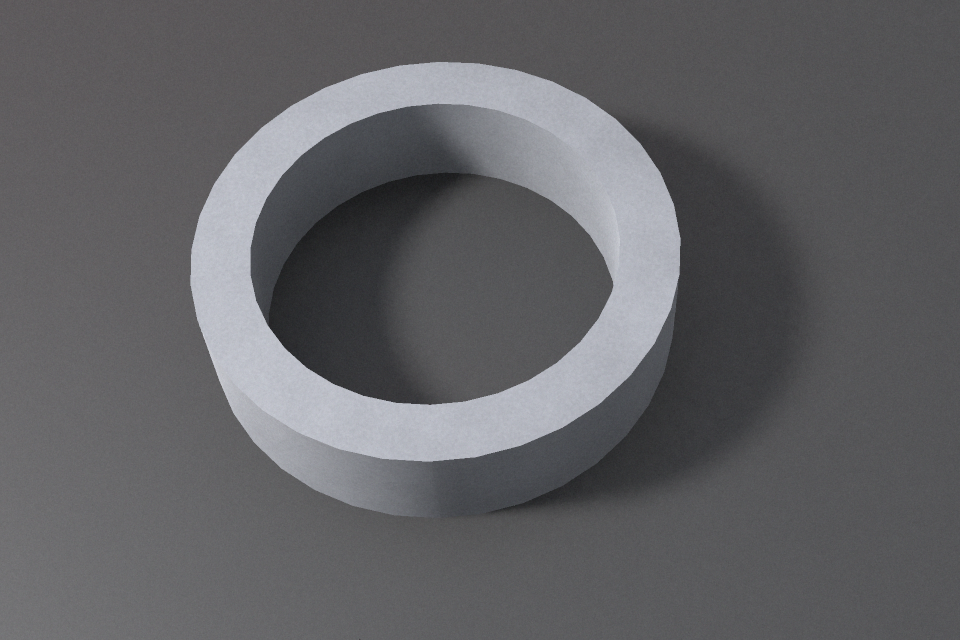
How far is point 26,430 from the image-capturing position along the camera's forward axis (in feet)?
1.063

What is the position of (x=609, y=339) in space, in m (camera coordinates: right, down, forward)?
(0.025, 0.004, 0.301)

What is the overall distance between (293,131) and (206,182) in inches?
1.36

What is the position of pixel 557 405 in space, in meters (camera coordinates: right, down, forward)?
(0.015, 0.016, 0.294)

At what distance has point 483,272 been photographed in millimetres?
341

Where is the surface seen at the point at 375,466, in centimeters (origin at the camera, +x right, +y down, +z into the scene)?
(-2.0, 2.8, 29.3)

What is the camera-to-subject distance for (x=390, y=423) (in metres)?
0.293

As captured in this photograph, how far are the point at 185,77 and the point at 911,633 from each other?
212 mm

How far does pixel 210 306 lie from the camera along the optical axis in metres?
0.310

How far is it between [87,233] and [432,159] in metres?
0.081

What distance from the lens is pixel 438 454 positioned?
28.9 cm

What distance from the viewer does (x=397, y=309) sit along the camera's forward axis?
33.7 centimetres

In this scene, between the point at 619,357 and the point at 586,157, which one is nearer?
the point at 619,357

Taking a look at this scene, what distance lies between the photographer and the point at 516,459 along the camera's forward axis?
293 millimetres

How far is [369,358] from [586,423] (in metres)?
0.057

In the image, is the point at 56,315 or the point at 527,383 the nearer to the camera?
the point at 527,383

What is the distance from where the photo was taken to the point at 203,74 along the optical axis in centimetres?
37.7

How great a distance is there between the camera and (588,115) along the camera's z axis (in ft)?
1.093

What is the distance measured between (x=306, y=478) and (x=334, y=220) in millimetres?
68

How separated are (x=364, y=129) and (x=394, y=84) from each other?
0.040 feet
